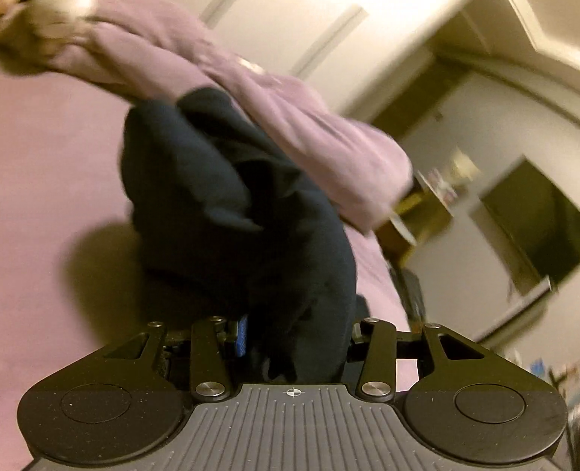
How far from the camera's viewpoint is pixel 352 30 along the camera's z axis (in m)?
1.66

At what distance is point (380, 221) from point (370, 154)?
0.696 feet

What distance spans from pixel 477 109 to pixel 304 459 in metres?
3.16

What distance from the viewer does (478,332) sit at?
1.52 m

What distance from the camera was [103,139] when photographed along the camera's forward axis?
0.41 m

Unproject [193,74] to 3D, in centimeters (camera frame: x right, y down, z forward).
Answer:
(-22.5, -37.7, 55.0)

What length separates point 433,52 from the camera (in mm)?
2901

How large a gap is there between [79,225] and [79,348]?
16.1 cm

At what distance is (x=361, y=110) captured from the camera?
11.465 ft

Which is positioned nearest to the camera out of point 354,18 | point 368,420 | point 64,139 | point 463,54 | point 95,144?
point 368,420

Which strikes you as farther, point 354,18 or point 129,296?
point 354,18

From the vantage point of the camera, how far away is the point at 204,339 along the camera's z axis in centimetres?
8.4

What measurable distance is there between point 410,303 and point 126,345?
2036 millimetres

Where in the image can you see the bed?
[47, 178]

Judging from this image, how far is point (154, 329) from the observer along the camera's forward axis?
0.09m

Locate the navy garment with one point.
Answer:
(224, 201)

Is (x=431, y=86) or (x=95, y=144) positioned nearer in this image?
(x=95, y=144)

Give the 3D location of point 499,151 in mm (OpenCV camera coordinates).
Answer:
(1805, -738, 1842)

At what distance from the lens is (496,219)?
1.66 meters
